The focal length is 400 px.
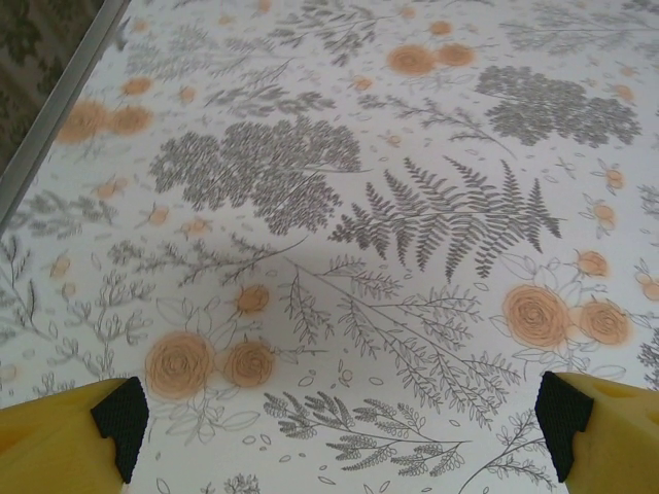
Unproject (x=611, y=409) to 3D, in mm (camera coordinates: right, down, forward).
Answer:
(50, 29, 71)

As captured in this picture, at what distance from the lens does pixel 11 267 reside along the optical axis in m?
0.261

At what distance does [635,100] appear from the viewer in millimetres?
331

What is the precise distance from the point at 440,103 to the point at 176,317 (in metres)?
0.258

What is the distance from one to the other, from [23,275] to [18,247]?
0.023 m

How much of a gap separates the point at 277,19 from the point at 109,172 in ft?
0.703

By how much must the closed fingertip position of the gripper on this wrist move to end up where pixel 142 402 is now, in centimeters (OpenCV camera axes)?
(-4.7, 0.3, 0.1)

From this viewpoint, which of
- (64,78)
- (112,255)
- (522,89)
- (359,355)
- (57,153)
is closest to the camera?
(359,355)

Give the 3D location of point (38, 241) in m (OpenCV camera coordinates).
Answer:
(-0.200, -0.004, 0.270)

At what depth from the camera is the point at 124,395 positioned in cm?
8.6

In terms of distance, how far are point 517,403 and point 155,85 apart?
0.358 meters

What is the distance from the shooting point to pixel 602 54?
0.357m

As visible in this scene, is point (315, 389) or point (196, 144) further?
point (196, 144)

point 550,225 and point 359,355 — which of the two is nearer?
point 359,355

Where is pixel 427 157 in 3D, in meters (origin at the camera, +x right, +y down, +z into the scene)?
(0.071, -0.068, 0.302)

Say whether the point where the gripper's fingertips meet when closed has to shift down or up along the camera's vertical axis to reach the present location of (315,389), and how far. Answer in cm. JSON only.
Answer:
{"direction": "down", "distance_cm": 4.6}

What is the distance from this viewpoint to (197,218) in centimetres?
27.8

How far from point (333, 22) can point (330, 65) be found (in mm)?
61

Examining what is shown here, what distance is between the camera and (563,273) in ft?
0.849

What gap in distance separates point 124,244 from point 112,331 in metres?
0.060

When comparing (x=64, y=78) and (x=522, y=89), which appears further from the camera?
(x=64, y=78)

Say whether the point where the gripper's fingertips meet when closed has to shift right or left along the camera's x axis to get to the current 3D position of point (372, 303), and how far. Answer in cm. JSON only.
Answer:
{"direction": "right", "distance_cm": 2.3}

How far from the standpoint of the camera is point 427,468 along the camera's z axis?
20.8 cm

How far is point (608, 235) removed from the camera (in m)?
0.272

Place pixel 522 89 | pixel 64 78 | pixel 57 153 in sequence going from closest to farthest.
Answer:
1. pixel 57 153
2. pixel 522 89
3. pixel 64 78

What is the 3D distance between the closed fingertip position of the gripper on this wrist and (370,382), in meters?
0.142

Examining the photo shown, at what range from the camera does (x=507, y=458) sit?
21.0 cm
